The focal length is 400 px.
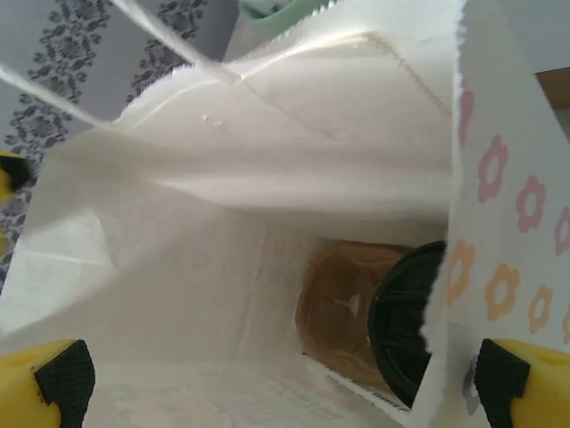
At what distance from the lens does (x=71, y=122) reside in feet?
1.906

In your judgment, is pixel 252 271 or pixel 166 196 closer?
pixel 166 196

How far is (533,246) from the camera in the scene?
122 mm

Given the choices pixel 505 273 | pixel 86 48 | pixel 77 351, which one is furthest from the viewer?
pixel 86 48

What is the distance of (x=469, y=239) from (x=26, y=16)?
62.9cm

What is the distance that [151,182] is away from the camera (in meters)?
0.252

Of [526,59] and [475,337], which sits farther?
[526,59]

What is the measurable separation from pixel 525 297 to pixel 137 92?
2.091ft

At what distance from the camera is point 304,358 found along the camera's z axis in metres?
0.345

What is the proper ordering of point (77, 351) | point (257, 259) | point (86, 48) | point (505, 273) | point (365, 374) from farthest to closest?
point (86, 48) → point (257, 259) → point (365, 374) → point (505, 273) → point (77, 351)

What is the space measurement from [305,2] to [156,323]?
9.82 inches

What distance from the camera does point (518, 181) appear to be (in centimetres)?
11.1

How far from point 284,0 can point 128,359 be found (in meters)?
0.309

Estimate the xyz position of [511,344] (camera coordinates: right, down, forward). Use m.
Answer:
(0.049, 0.028, 0.086)

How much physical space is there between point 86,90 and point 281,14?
413mm

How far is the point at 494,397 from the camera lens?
0.088 meters

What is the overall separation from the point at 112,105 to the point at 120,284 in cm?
44.9

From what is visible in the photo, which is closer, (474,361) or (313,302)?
(474,361)

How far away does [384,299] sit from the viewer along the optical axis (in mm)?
221

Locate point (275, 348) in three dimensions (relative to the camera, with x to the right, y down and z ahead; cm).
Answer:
(-0.8, 11.5, 34.1)

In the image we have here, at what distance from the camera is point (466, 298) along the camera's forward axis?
96mm

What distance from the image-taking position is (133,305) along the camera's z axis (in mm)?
261

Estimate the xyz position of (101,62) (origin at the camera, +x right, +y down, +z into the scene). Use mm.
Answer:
(-274, -227, 588)
